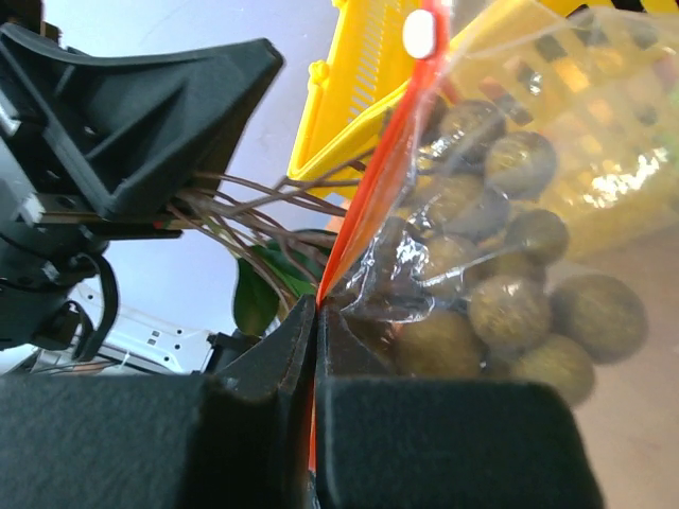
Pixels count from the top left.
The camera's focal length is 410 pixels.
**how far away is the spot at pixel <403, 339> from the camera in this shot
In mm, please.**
144

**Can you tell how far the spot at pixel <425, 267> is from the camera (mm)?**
156

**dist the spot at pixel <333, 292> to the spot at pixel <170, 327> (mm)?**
437

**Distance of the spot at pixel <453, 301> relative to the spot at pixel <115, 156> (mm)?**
141

